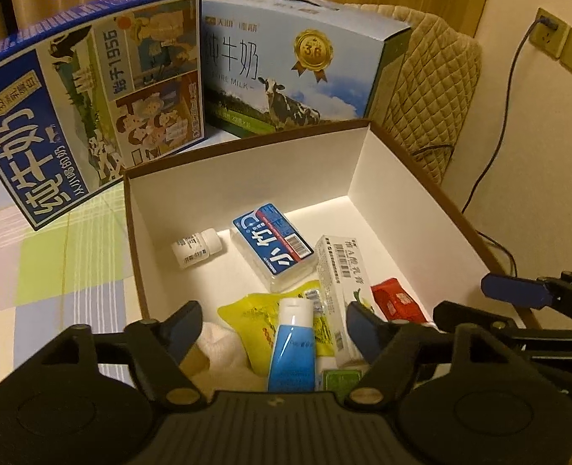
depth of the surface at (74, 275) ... 28.2 cm.
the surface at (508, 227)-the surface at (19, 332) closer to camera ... The surface at (19, 332).
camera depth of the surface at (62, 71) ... 21.7 cm.
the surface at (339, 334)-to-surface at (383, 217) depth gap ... 8.3 cm.
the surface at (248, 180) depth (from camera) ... 29.3 cm.
